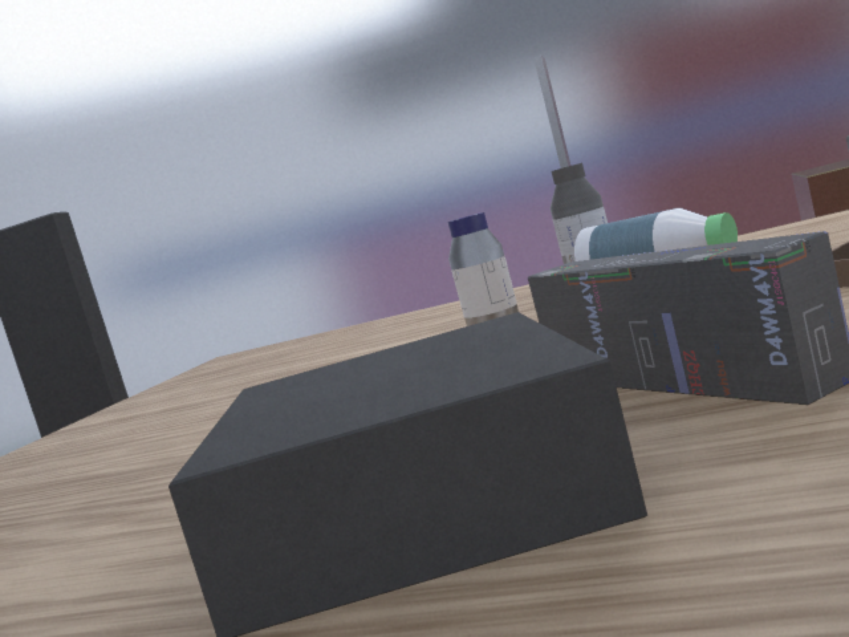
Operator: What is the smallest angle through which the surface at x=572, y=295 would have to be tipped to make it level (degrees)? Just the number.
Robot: 90
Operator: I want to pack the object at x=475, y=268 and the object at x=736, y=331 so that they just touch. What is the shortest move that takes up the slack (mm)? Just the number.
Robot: 196
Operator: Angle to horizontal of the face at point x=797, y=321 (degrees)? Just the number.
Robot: 89
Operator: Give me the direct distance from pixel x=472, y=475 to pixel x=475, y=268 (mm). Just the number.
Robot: 401
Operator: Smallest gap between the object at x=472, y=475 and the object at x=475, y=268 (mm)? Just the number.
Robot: 260
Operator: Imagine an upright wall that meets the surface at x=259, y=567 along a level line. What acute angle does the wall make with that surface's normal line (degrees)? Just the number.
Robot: 90
